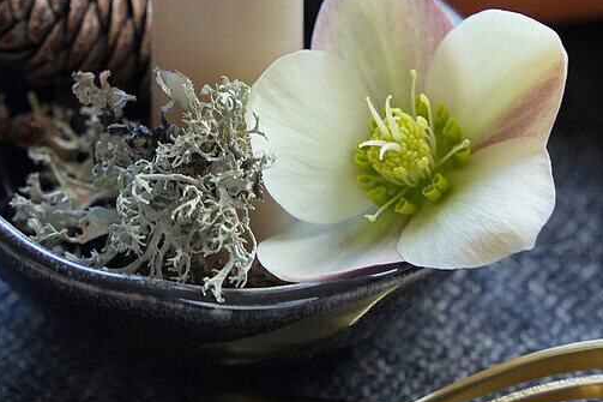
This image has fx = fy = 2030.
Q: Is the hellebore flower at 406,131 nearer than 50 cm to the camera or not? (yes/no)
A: yes
